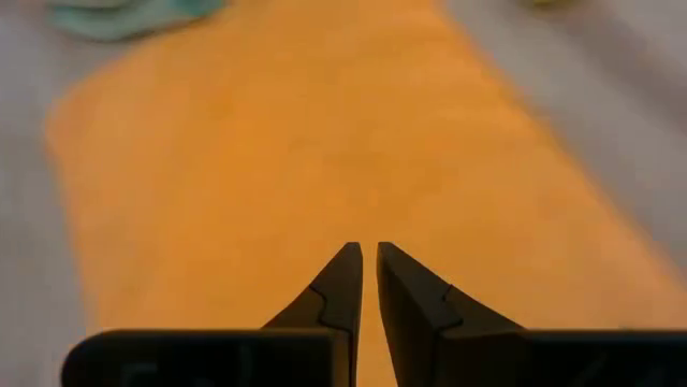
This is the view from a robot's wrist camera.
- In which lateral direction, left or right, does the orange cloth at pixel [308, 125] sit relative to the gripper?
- left
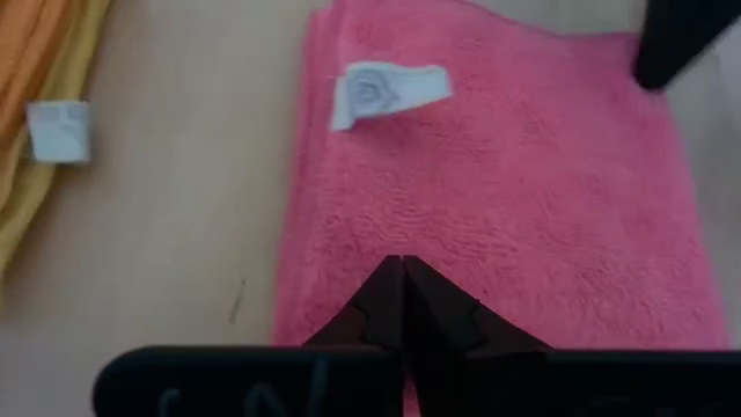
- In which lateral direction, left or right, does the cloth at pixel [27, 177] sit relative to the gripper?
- left
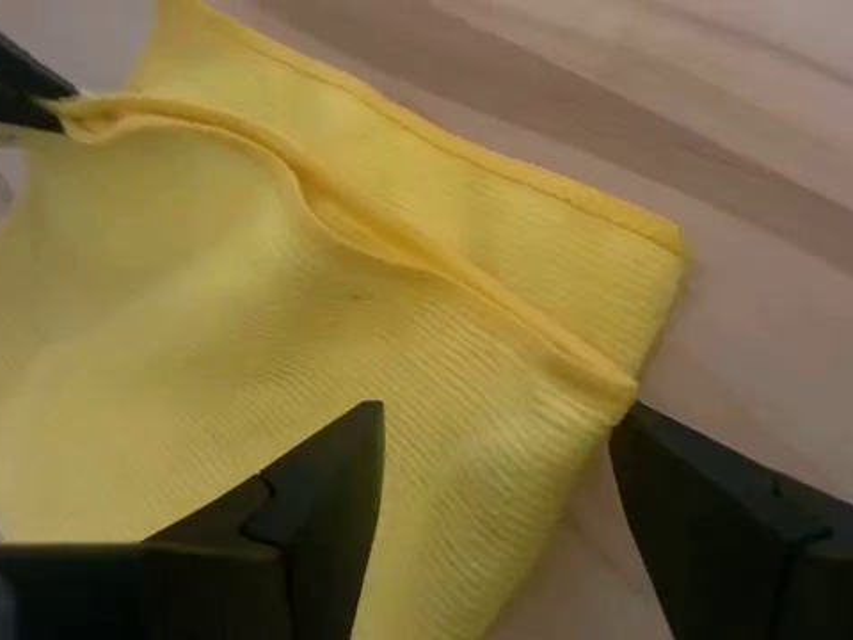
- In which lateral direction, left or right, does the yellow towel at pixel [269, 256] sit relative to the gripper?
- left
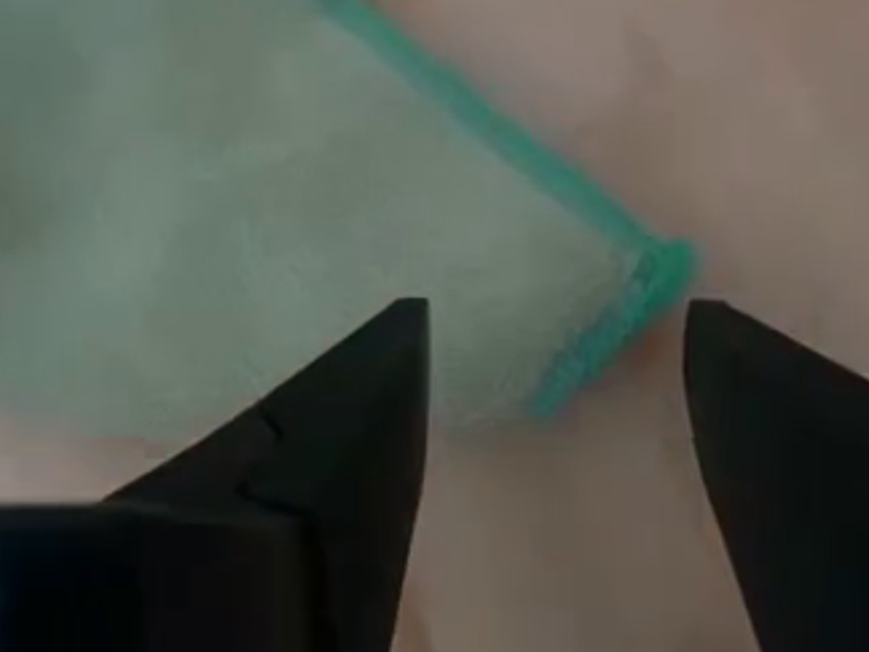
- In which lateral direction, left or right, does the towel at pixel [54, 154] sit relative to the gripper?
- left
